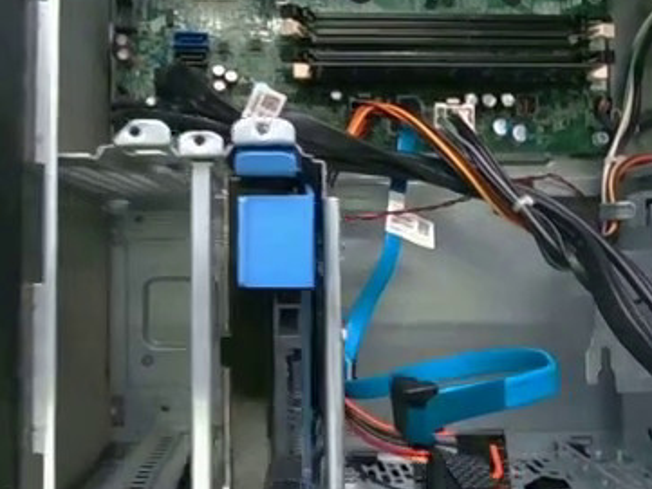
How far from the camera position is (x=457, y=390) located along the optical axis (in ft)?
0.544

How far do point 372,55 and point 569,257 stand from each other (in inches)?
5.14

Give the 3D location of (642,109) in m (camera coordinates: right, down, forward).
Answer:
(0.162, -0.069, 0.362)

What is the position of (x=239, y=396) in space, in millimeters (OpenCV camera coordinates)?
(-25, 43, 208)

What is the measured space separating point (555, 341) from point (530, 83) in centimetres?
13.1

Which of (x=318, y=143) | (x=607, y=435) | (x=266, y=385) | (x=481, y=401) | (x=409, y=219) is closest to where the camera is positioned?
(x=481, y=401)

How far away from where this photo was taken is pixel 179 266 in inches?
13.98

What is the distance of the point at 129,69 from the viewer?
339mm

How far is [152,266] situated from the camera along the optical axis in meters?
0.354

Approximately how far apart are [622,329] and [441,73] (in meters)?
0.143

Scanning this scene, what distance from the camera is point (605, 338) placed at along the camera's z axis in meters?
0.308

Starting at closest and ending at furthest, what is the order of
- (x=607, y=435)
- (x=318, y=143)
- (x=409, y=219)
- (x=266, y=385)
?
(x=266, y=385), (x=318, y=143), (x=409, y=219), (x=607, y=435)

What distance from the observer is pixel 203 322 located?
20.5 centimetres

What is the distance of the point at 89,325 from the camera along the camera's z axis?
1.026ft

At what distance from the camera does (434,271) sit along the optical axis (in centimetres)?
36.7

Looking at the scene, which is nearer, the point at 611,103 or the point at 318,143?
the point at 318,143

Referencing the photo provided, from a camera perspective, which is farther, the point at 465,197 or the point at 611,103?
the point at 611,103

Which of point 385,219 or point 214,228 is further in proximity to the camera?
point 385,219

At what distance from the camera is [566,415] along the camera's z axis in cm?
36.8

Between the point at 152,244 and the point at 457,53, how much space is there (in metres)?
0.175

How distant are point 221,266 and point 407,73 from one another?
0.521ft

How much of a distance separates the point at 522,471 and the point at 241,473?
175 mm

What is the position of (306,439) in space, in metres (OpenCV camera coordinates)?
(-0.006, 0.056, 0.208)
